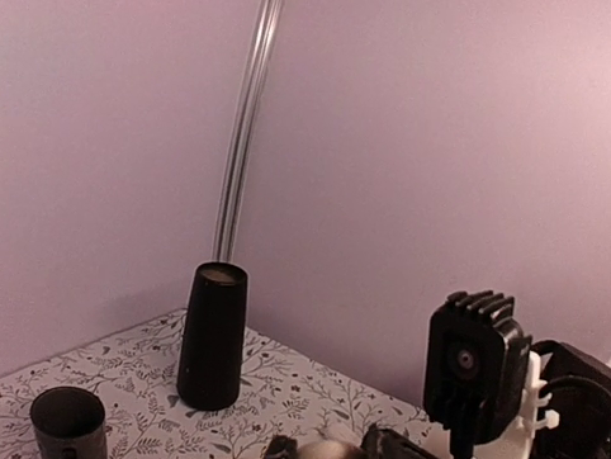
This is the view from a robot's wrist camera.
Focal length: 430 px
Which of these is closer to the viewer: the spot at pixel 595,403 or the spot at pixel 358,199?
The spot at pixel 595,403.

If I'm looking through this camera, how far away is the spot at pixel 548,31? Measure in metres.
Roughly 0.555 m.

Would the spot at pixel 607,412 be more than 0.3 m from the camera in this shot? Reply YES or NO.
NO.

Depth reading at the spot at pixel 251,278? Measure in metres.
Roughly 0.912 m.

Of the spot at pixel 331,362 and the spot at pixel 129,81, which is a longer way from the camera?
The spot at pixel 331,362.

